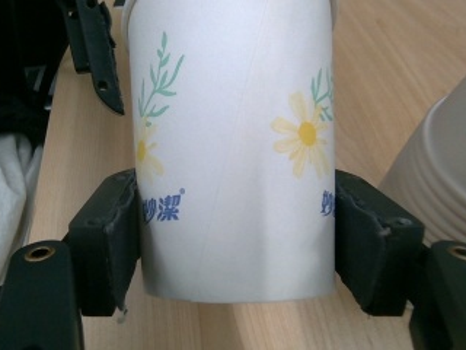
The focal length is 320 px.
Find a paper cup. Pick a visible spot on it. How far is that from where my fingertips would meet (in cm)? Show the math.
Where the fingertips would meet: at (229, 193), depth: about 11.2 cm
Paper cup: at (232, 57), depth: about 7.2 cm
Ahead = object depth - fingertip depth = 7.2 - 11.2 = -4.0 cm
Right of the fingertips: about -0.3 cm
Down from the fingertips: about -3.3 cm
Total distance = sqrt(ahead^2 + right^2 + down^2) = sqrt((-4.0)^2 + (-0.3)^2 + (-3.3)^2) = 5.2 cm
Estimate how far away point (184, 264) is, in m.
0.076
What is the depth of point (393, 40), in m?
0.317
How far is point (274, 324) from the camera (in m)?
0.183
